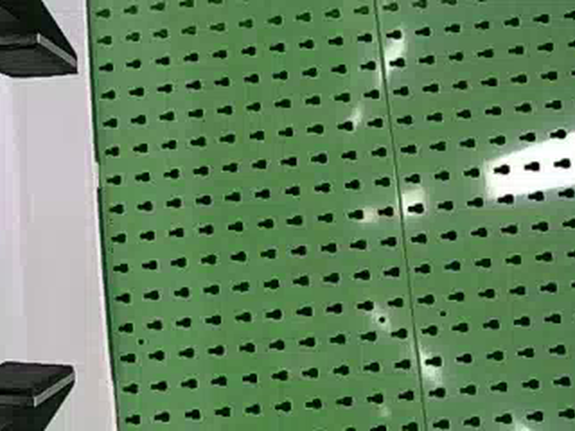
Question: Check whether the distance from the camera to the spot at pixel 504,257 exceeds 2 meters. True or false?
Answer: false

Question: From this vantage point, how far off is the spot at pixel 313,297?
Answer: I'd estimate 64.8 centimeters.

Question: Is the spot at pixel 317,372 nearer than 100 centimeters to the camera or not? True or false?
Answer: true

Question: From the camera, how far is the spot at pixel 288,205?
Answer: About 65.6 centimeters from the camera.

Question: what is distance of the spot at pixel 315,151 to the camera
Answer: Around 66.2 centimeters.

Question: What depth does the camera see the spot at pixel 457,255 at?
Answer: About 66.0 centimeters.

